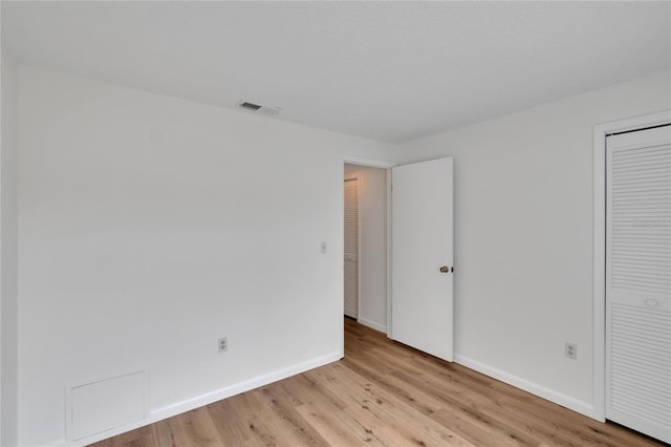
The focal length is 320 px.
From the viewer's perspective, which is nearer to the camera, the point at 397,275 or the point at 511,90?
the point at 511,90

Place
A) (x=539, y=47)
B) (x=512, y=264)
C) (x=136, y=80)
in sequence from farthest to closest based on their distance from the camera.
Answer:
(x=512, y=264)
(x=136, y=80)
(x=539, y=47)

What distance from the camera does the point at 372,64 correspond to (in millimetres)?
1885

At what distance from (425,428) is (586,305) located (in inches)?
58.2

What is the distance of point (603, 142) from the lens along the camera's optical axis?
227 centimetres

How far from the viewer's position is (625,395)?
217 centimetres

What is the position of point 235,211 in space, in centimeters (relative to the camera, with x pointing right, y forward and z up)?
(-83, 264, 10)

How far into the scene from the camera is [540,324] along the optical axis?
260cm

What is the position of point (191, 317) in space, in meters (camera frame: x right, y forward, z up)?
(-1.10, 2.43, -0.71)

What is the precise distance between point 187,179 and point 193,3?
4.35 feet

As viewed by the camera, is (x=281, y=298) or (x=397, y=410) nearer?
(x=397, y=410)

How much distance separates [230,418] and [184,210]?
5.11ft

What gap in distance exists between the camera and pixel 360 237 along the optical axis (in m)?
4.51

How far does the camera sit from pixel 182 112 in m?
2.40

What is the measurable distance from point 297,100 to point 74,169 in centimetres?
154

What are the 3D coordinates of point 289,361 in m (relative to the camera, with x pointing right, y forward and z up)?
(-0.42, 2.97, -1.28)

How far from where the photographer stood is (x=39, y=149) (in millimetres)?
1916

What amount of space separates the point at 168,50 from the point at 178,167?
870 mm

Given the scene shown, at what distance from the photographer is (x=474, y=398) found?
257 centimetres

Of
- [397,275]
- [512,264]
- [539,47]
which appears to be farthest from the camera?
[397,275]

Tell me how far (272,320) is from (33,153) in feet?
6.62

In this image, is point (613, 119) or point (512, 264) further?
point (512, 264)

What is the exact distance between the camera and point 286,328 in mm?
2947
